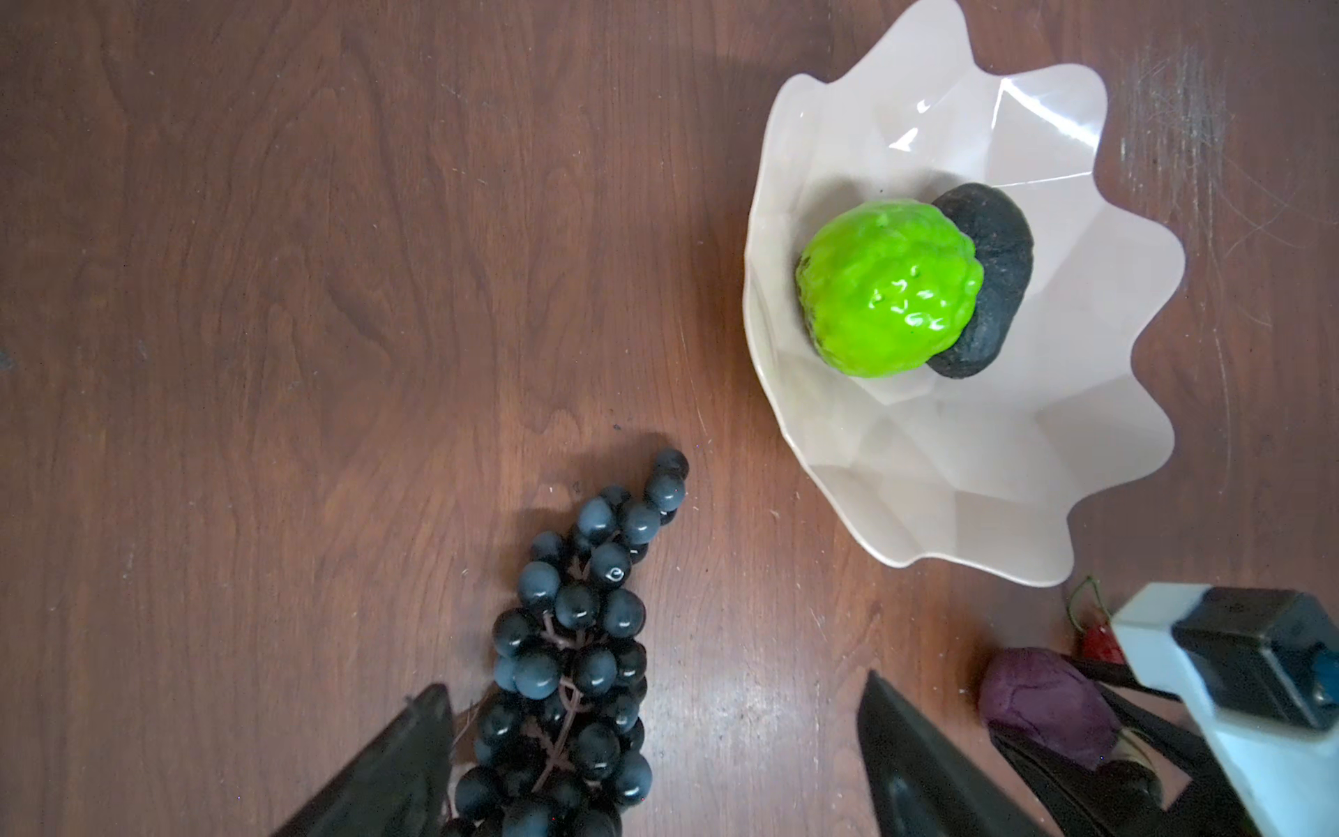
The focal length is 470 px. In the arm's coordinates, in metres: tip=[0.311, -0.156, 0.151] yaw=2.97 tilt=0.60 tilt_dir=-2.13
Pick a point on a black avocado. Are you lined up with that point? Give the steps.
Black avocado: pixel (978, 207)
Going straight down, the gripper lands at: (592, 585)
Error right in the image ≈ 0.189 m
Error up in the image ≈ 0.167 m
Image right, in the arm's axes = (cos(yaw), sin(yaw)) = (cos(2.97), sin(2.97)) = (-0.985, 0.171)
Image up, in the arm's axes = (-sin(yaw), cos(yaw)) = (-0.171, -0.985)
Move = error right × image right + error up × image up = 0.189 × (-0.985, 0.171) + 0.167 × (-0.171, -0.985) = (-0.215, -0.132) m
Goal = tip + move = (0.311, -0.156) + (-0.215, -0.132) = (0.096, -0.288) m
Distance to move = √((-0.215)² + (-0.132)²) = 0.252 m
Lined up (within 0.02 m)? 0.252 ≥ 0.02, so no
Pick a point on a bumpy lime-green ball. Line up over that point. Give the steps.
Bumpy lime-green ball: pixel (890, 268)
Going straight down, the gripper lands at: (592, 585)
Error right in the image ≈ 0.125 m
Error up in the image ≈ 0.126 m
Image right, in the arm's axes = (cos(yaw), sin(yaw)) = (cos(2.97), sin(2.97)) = (-0.985, 0.171)
Image up, in the arm's axes = (-sin(yaw), cos(yaw)) = (-0.171, -0.985)
Move = error right × image right + error up × image up = 0.125 × (-0.985, 0.171) + 0.126 × (-0.171, -0.985) = (-0.145, -0.103) m
Goal = tip + move = (0.311, -0.156) + (-0.145, -0.103) = (0.166, -0.259) m
Distance to move = √((-0.145)² + (-0.103)²) = 0.178 m
Already lined up (within 0.02 m)? 0.178 ≥ 0.02, so no
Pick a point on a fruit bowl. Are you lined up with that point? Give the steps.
Fruit bowl: pixel (955, 469)
Going straight down, the gripper lands at: (592, 585)
Error right in the image ≈ 0.187 m
Error up in the image ≈ 0.045 m
Image right, in the arm's axes = (cos(yaw), sin(yaw)) = (cos(2.97), sin(2.97)) = (-0.985, 0.171)
Image up, in the arm's axes = (-sin(yaw), cos(yaw)) = (-0.171, -0.985)
Move = error right × image right + error up × image up = 0.187 × (-0.985, 0.171) + 0.045 × (-0.171, -0.985) = (-0.192, -0.012) m
Goal = tip + move = (0.311, -0.156) + (-0.192, -0.012) = (0.119, -0.168) m
Distance to move = √((-0.192)² + (-0.012)²) = 0.192 m
Lined up (within 0.02 m)? 0.192 ≥ 0.02, so no
